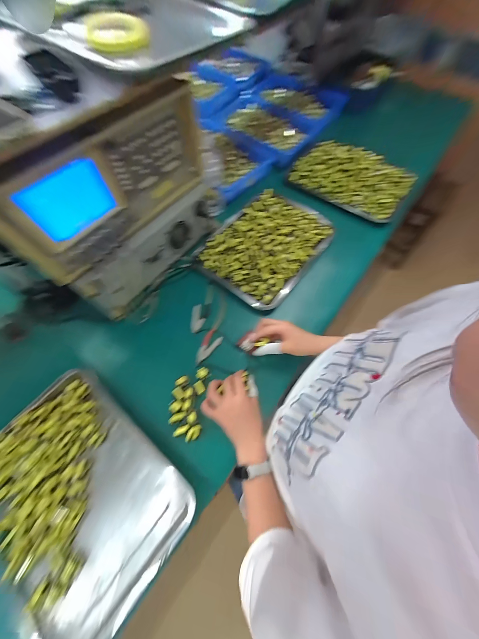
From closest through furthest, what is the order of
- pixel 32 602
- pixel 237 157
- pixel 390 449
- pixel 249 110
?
pixel 390 449 → pixel 32 602 → pixel 237 157 → pixel 249 110

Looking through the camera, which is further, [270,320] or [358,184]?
[358,184]

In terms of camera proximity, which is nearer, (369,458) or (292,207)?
(369,458)

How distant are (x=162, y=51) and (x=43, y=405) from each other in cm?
107.1

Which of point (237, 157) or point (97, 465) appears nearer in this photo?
point (97, 465)

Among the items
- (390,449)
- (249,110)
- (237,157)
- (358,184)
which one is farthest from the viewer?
(249,110)

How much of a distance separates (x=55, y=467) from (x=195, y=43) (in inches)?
41.32

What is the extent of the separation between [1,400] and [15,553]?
2.347ft

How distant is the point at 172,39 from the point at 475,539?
3.672 ft

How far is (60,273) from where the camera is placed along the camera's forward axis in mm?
396

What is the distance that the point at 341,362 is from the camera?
11.75 inches

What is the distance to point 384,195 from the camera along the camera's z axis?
664 millimetres

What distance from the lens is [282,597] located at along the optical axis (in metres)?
0.211

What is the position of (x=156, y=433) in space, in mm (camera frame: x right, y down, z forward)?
(-171, 236, 445)

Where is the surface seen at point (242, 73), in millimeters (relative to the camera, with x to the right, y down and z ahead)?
(14, -1120, 977)

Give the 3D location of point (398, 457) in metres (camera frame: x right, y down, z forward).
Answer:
(0.132, 0.114, 0.178)

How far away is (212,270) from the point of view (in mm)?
598

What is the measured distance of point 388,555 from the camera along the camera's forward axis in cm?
13.8

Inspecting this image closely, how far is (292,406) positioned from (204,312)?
0.340m

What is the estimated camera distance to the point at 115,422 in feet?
1.455

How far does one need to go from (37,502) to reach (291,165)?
108.1 cm

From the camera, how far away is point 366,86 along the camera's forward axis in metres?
0.838

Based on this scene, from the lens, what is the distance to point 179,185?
1.683 feet
